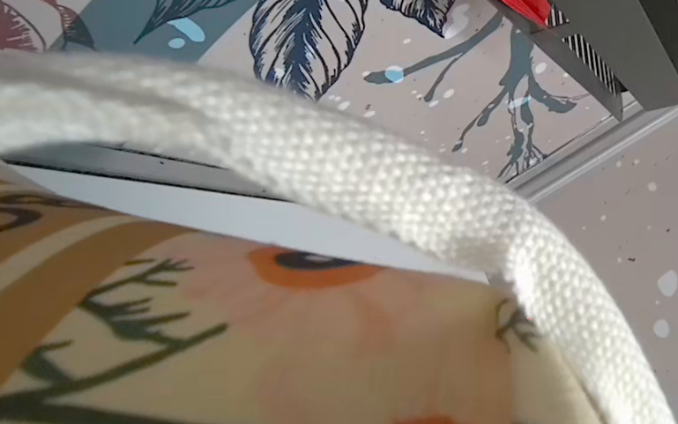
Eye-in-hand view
Length of the straight line joining the surface at (487, 38) and the surface at (651, 74)? [meters] Round it. -> I'd say 0.25 m.
distance from camera to the surface at (487, 38)? [meters] Round it. -> Roughly 0.58 m from the viewpoint.
Let me know the depth of the surface at (553, 68). [meters] Round it. -> Close to 0.67 m.
Is the surface at (660, 61) nearer to the camera than the surface at (135, 22), or the other way round? -> It looks like the surface at (660, 61) is nearer.
For this image, is the camera closer to the surface at (441, 127) or not, when compared with the surface at (651, 74)? (Y/N) -> N
